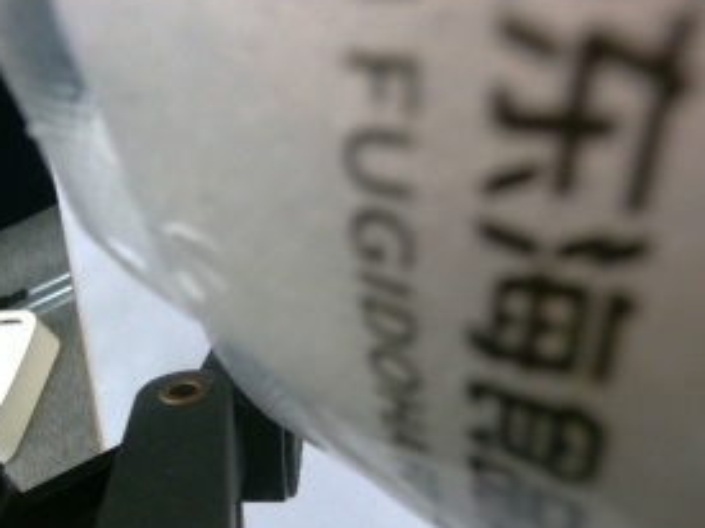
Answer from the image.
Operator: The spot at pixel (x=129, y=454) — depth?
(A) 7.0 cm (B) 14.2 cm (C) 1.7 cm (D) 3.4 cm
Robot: (A) 7.0 cm
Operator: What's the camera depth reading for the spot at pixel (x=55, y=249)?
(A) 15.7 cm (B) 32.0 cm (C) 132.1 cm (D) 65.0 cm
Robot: (C) 132.1 cm
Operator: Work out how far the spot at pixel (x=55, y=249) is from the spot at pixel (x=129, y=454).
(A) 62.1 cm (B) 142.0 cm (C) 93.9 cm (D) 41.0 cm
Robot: (B) 142.0 cm
